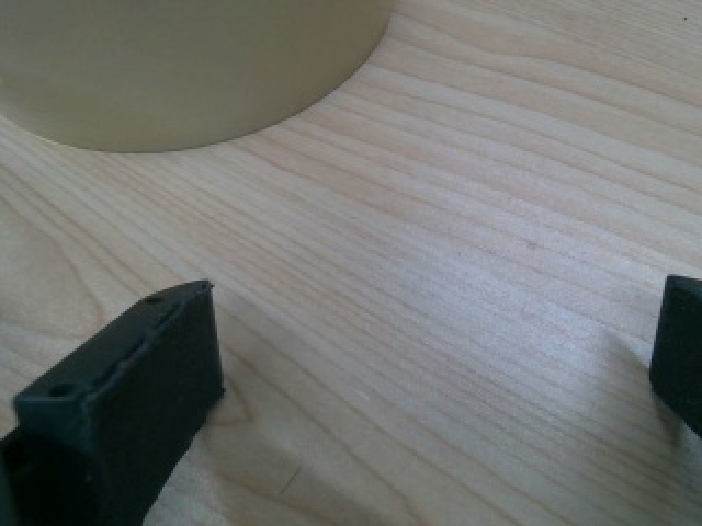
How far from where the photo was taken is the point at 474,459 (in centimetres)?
8.8

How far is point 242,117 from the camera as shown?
125 millimetres

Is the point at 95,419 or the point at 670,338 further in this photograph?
the point at 670,338

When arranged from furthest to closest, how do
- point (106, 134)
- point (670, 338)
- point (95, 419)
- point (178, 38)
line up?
point (106, 134)
point (178, 38)
point (670, 338)
point (95, 419)

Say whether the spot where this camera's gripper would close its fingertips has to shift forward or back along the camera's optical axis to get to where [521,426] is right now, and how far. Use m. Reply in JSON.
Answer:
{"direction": "back", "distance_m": 0.021}

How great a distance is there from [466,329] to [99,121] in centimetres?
9.9

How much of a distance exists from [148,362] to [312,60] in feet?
0.292

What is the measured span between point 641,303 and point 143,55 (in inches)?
4.69

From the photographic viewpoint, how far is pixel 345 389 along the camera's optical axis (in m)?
0.097

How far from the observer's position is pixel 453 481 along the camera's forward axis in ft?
0.286

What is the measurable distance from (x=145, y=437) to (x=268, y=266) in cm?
5.3

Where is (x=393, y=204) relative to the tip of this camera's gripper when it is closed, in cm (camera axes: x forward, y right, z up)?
(0.5, -0.8, 2.1)

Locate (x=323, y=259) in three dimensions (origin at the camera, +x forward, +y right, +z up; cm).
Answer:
(11.1, -0.6, 0.1)

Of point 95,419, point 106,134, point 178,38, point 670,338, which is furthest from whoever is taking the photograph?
point 106,134

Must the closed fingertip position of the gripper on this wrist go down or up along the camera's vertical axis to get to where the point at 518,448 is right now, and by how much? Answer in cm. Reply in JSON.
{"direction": "down", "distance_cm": 2.9}

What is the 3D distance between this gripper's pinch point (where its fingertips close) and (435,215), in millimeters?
18

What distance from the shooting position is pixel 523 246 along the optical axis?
0.108 m

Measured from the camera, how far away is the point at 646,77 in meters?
0.129

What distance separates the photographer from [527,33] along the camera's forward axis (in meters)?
0.141

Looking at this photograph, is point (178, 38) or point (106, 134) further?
point (106, 134)

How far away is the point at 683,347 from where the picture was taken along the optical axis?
0.238 feet

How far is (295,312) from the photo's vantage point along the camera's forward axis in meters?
0.106

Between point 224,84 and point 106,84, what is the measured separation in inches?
0.97

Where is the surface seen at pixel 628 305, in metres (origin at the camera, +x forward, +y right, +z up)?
(0.099, 0.061, -0.009)

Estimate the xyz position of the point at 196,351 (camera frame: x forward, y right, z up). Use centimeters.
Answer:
(7.5, -2.3, -1.4)

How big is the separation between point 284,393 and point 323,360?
0.033 feet
